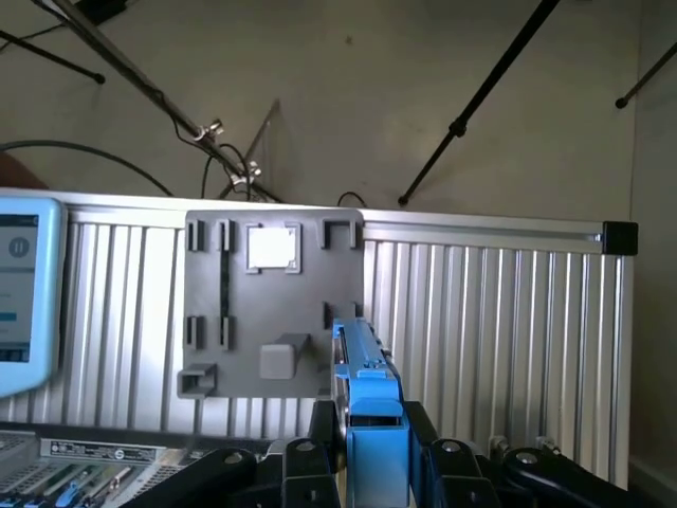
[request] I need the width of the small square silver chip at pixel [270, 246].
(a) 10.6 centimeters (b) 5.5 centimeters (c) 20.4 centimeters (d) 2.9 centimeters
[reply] b
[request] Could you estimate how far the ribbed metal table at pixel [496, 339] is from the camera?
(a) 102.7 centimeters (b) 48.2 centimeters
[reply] b
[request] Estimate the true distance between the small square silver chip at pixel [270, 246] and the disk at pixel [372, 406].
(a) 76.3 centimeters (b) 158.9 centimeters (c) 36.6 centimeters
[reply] c
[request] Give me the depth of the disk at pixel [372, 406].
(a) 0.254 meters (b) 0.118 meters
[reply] b
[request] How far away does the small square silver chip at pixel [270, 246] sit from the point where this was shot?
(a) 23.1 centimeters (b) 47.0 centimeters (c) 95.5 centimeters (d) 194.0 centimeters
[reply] b
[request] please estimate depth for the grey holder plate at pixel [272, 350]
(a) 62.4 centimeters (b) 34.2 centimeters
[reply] b
